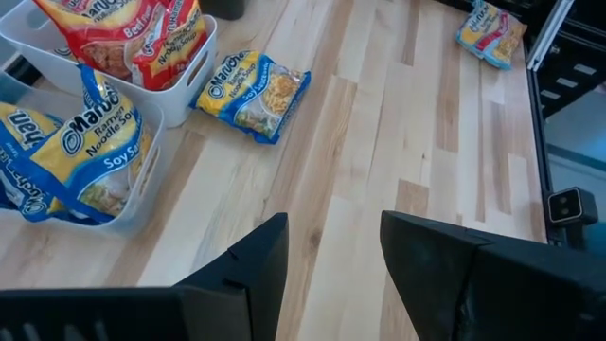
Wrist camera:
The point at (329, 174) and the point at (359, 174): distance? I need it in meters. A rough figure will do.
0.04 m
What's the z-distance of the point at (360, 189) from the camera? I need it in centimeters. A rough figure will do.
41 cm
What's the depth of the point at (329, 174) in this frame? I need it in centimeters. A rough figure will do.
41 cm
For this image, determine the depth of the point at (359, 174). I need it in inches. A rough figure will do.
17 in
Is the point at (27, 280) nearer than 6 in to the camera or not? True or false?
False
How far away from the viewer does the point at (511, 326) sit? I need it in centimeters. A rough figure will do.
5 cm
